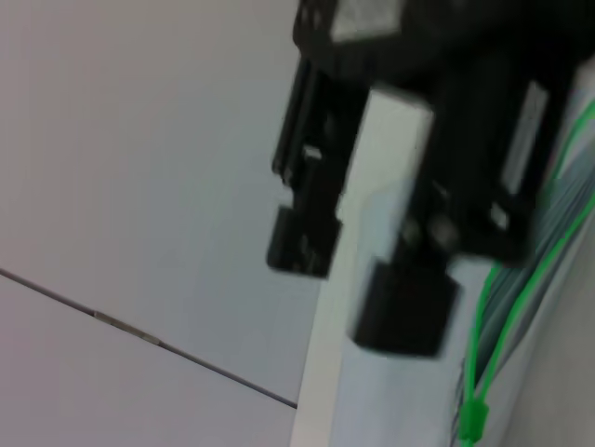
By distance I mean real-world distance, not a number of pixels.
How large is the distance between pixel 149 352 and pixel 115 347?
0.02 meters

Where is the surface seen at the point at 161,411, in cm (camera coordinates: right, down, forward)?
(-8.2, 11.6, 35.8)

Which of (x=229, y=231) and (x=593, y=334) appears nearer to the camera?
(x=593, y=334)

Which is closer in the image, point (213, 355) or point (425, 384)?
point (425, 384)

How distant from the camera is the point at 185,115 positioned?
453 mm

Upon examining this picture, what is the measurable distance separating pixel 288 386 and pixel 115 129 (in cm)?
22.6

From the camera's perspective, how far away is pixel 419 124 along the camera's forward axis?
478mm

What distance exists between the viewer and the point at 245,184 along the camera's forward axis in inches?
18.41

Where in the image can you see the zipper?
(507, 303)

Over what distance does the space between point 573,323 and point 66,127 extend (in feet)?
1.06

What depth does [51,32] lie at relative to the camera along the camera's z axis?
401 millimetres

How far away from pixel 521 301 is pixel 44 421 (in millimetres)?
264

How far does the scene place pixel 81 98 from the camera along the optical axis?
15.64 inches

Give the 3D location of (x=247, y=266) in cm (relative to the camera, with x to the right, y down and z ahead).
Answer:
(-3.4, 3.2, 44.0)

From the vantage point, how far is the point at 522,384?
10.76 inches

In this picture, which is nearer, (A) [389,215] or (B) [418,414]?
(B) [418,414]

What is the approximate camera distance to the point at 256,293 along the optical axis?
436mm

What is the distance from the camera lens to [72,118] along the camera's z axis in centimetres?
38.7
